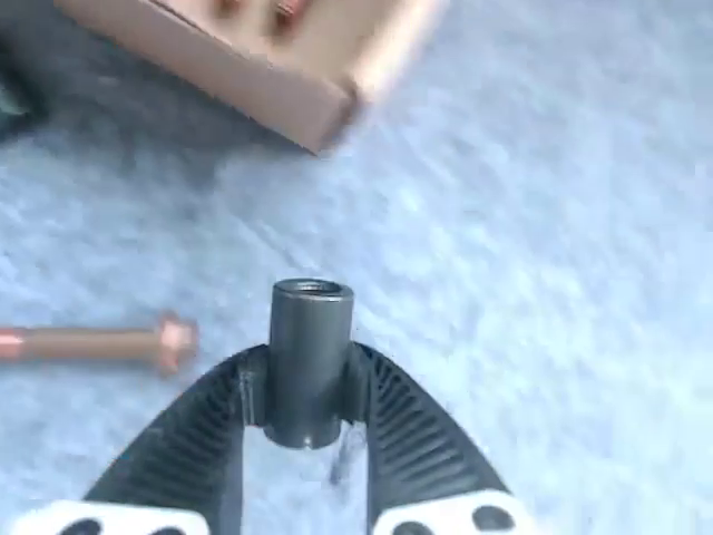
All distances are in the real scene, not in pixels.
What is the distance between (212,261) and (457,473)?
0.105m

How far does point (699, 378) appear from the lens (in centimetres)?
19.8

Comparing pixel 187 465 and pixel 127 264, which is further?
pixel 127 264

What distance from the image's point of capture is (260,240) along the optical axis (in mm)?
165

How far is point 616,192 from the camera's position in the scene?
18.7 centimetres

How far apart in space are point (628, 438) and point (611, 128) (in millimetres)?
116

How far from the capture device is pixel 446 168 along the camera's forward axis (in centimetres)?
17.5

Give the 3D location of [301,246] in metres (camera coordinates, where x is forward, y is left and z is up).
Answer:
(0.167, 0.016, 0.004)

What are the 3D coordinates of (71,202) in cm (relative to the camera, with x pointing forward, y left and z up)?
(15.4, 8.4, 1.7)

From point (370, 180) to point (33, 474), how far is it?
0.140 meters

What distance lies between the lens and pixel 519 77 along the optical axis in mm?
179

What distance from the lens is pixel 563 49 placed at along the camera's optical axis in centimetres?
18.2

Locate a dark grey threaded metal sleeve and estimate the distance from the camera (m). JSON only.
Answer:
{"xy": [310, 333], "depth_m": 0.111}

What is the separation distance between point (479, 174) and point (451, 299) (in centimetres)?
4.5

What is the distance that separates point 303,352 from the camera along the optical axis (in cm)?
11.1

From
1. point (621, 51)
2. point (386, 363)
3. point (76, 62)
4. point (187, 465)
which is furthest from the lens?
point (621, 51)

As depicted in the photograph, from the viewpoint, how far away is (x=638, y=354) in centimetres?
19.2

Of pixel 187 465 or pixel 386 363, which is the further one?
pixel 386 363
